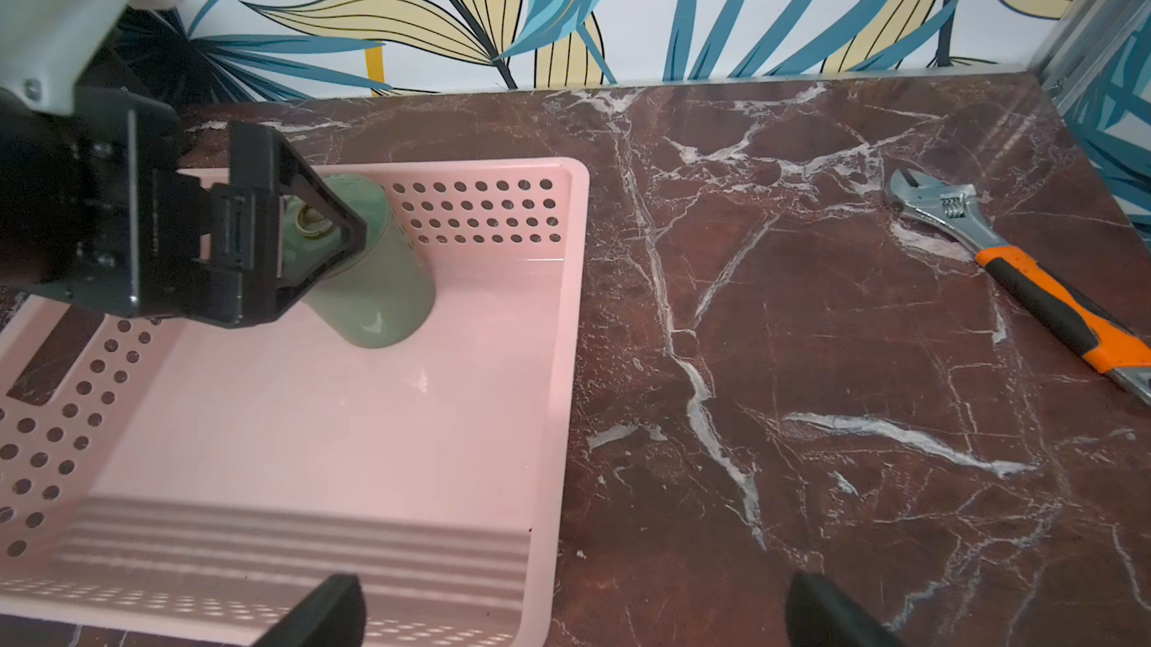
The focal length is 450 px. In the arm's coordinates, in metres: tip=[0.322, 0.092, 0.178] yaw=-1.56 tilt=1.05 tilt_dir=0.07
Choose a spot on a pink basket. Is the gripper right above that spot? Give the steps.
Pink basket: at (221, 467)
Spot straight below the gripper: (603, 634)
Offset right in the image ≈ -0.250 m
Offset up in the image ≈ 0.087 m
Image right, in the arm's axes = (cos(yaw), sin(yaw)) = (cos(-1.56), sin(-1.56)) = (0.011, -1.000)
Image up, in the arm's axes = (-sin(yaw), cos(yaw)) = (1.000, 0.011)
Move = offset right × image right + offset up × image up = -0.250 × (0.011, -1.000) + 0.087 × (1.000, 0.011) = (0.084, 0.251) m
Target = tip + move = (0.322, 0.092) + (0.084, 0.251) = (0.406, 0.343) m
Length of the move = √(0.084² + 0.251²) = 0.265 m
Lined up (within 0.02 m)? 0.265 ≥ 0.02, so no
